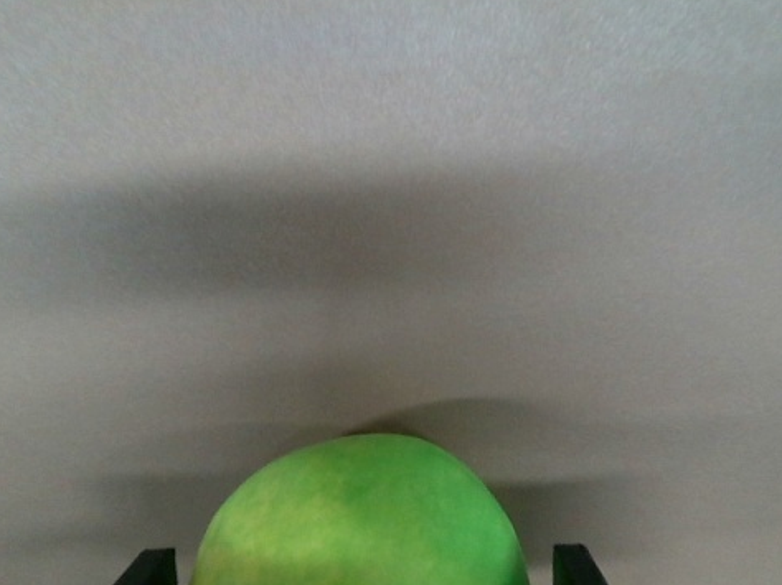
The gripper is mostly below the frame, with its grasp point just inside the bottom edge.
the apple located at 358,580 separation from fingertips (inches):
1.9
